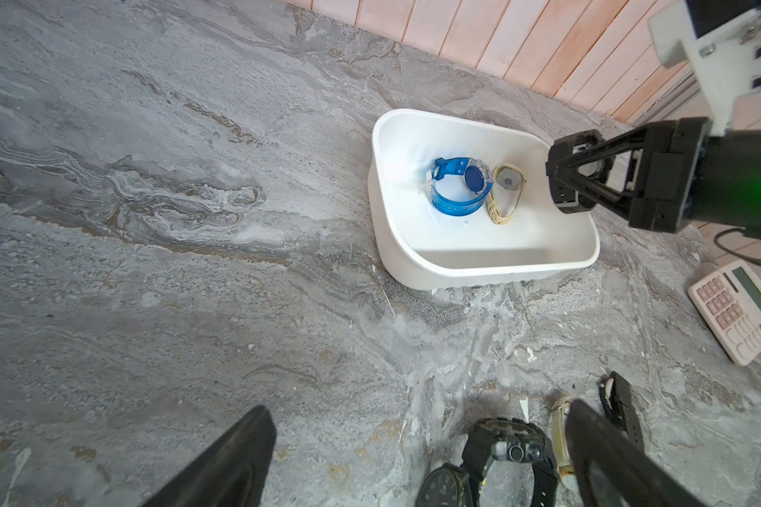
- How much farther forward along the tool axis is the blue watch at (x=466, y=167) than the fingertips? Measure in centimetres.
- About 28.1 cm
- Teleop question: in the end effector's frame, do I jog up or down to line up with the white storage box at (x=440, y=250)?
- Down
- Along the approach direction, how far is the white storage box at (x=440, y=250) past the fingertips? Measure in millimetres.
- About 206 mm
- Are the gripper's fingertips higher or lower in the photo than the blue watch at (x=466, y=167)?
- Lower
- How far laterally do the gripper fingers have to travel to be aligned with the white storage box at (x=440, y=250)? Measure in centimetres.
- Right by 2.1 cm
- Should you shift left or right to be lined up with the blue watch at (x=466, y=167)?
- Right
